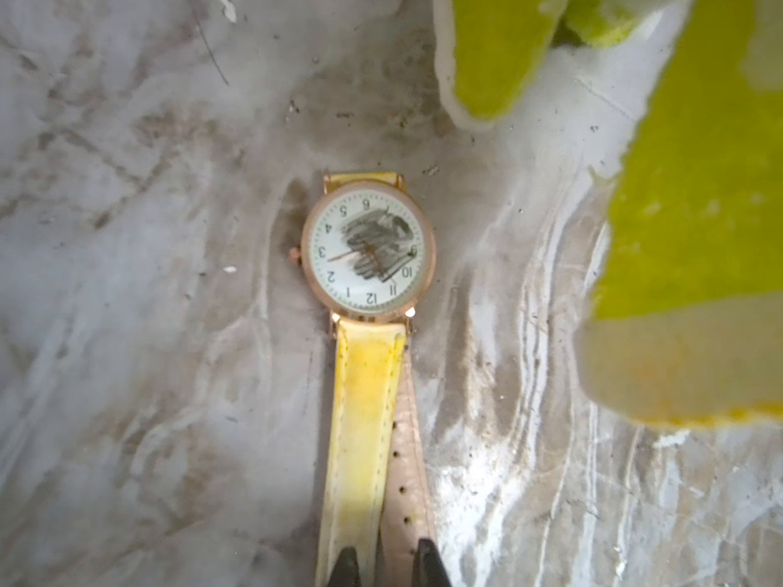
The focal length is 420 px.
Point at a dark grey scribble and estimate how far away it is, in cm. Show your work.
Pixel: (376, 233)
Endpoints: (369, 211), (391, 277)
Size in pixels = sqrt((391 - 369)**2 + (277 - 211)**2) = 70 px
Real size ~ 1.6 cm
Depth = focal length * real size / size in pixels = 420 * 1.6 / 70 = 9.6 cm
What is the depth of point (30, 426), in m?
0.083
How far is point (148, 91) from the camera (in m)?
0.093
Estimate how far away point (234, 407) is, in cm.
9.3
